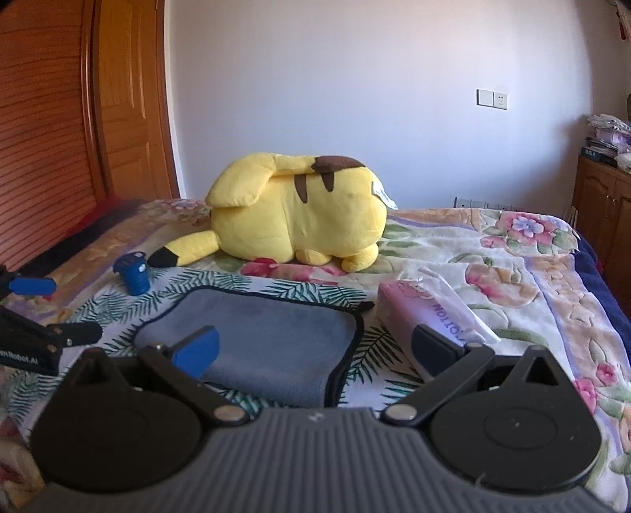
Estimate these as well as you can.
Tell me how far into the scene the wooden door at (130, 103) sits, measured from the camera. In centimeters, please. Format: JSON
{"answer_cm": 123.6}
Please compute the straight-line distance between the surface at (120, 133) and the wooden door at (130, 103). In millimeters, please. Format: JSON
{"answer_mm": 207}
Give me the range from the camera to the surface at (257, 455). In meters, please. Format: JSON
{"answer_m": 0.044}
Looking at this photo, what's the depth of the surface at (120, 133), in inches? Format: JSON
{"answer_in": 47.8}
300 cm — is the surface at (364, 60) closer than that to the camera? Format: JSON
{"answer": true}
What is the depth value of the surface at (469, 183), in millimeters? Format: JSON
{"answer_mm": 1327}
